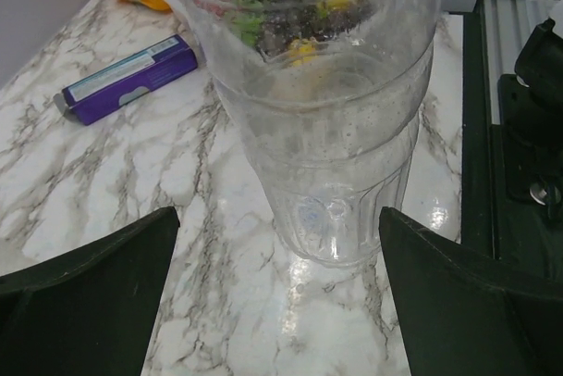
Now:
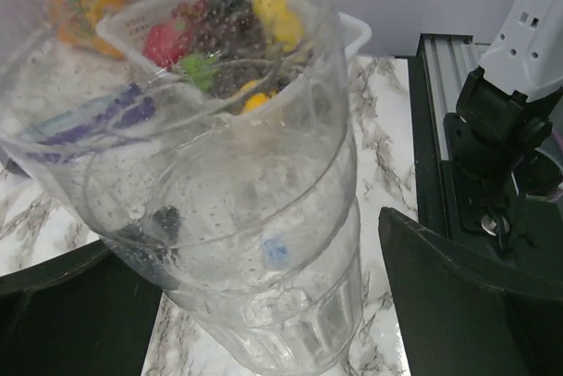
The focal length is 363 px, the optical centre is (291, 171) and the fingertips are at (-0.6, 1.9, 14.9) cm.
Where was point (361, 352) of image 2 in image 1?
[392, 308]
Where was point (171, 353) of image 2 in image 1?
[212, 293]
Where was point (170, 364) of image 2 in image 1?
[211, 303]
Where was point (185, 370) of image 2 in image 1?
[224, 310]
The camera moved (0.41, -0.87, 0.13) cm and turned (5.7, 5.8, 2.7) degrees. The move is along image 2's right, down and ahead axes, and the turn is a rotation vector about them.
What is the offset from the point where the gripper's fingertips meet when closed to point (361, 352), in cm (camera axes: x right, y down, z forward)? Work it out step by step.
Same point in image 1: (392, 308)
Lens distortion: small
Without the rotation = (392, 308) rotated by (-5.7, -5.8, -2.7) degrees = (364, 343)
Parallax in y = 343 - 352 = -9 px, too small to triangulate
Estimated depth ≈ 33.6 cm
Right of the camera = (x - centre x) × depth / focal length = (361 - 291) × 33.6 / 363 = 6.5 cm
Down from the camera = (y - centre y) × depth / focal length = (352 - 171) × 33.6 / 363 = 16.8 cm
From the fingertips = (right, down, depth) - fingertips = (6.5, 16.8, 33.6) - (-0.6, 1.9, 14.9) = (7.1, 14.9, 18.7) cm
Between the fingers? no
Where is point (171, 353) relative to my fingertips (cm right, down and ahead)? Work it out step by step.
Same point in image 1: (212, 293)
Lens distortion: small
Without the rotation = (212, 293) rotated by (-5.7, -5.8, -2.7) degrees = (176, 344)
Parallax in y = 344 - 353 = -9 px, too small to triangulate
Estimated depth ≈ 34.1 cm
Right of the camera ≈ -11.4 cm
Down from the camera ≈ 17.3 cm
From the fingertips = (right, down, depth) - fingertips = (-11.4, 17.3, 34.1) - (-0.6, 1.9, 14.9) = (-10.8, 15.4, 19.2) cm
Between the fingers? no
